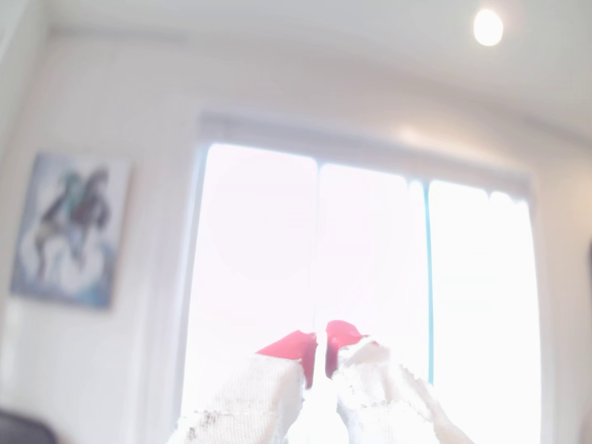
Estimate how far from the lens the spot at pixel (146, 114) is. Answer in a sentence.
From where the picture was taken, the spot at pixel (146, 114) is about 73.2 cm away.
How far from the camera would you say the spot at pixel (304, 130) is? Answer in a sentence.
Looking through the camera, the spot at pixel (304, 130) is about 78.5 cm away.
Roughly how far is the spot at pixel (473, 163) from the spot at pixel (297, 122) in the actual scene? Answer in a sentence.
Between the spot at pixel (473, 163) and the spot at pixel (297, 122), the distance is 31.9 cm.
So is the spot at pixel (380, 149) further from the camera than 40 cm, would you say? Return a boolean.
True
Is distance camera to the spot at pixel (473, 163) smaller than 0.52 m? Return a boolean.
False
